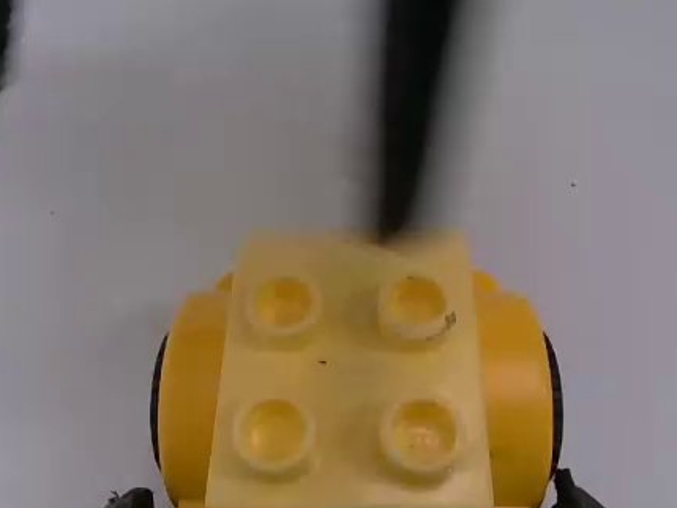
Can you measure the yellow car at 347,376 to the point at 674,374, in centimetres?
7.8 cm.

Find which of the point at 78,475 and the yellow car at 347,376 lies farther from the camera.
The point at 78,475.

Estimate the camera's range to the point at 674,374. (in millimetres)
117 mm.

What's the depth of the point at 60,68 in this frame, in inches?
6.9 in.

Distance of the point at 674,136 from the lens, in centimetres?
15.4 cm.

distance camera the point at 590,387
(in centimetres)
11.6 cm.

